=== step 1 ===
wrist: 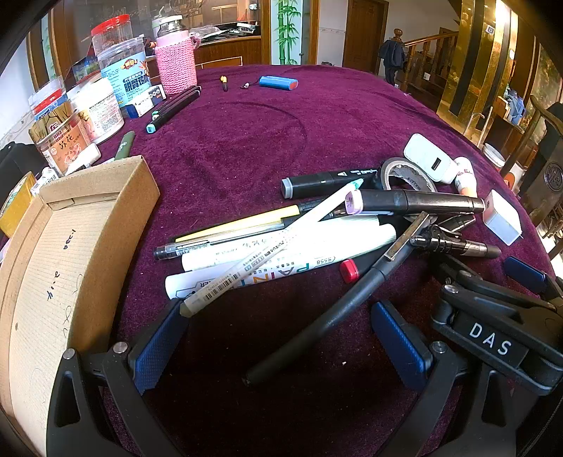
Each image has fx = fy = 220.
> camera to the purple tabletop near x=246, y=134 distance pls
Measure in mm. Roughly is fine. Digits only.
218
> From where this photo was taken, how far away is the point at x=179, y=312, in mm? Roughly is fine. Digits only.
94
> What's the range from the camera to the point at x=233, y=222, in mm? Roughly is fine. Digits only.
135
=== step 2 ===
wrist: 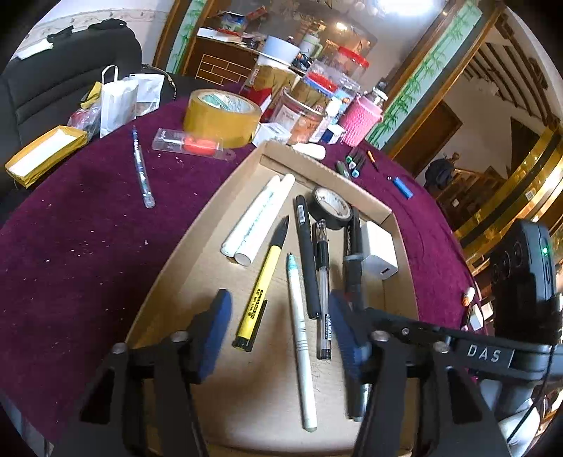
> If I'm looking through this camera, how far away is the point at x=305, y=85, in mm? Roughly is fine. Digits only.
272
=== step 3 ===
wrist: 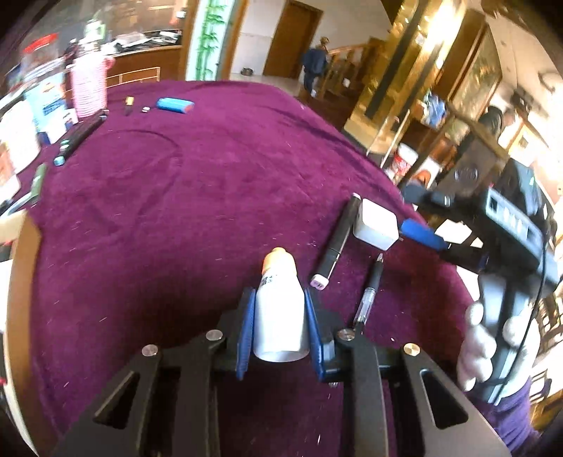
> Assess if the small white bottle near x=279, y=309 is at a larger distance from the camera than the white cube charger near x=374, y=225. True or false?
false
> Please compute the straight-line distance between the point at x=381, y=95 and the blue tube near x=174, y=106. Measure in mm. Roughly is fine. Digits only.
2031
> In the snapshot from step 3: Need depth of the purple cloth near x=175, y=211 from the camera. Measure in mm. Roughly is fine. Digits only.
191
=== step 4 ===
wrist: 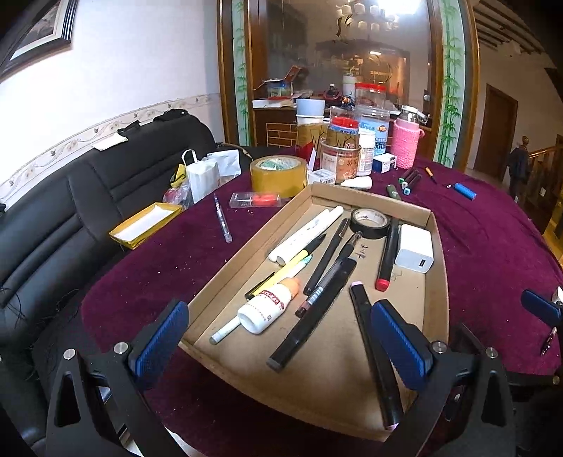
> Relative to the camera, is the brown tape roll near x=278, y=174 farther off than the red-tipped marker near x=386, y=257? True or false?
true
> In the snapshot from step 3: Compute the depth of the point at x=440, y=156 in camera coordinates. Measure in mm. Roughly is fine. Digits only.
2021
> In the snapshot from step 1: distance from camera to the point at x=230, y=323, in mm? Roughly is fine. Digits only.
107
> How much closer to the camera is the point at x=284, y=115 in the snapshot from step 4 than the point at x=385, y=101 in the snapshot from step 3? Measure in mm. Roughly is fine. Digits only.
287
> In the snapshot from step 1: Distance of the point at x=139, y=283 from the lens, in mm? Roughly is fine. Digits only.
118
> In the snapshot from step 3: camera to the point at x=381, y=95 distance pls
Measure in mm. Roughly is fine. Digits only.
1571
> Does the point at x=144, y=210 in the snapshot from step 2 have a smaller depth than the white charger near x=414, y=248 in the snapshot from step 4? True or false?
true
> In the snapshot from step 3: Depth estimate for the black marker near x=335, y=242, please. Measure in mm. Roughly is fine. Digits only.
206
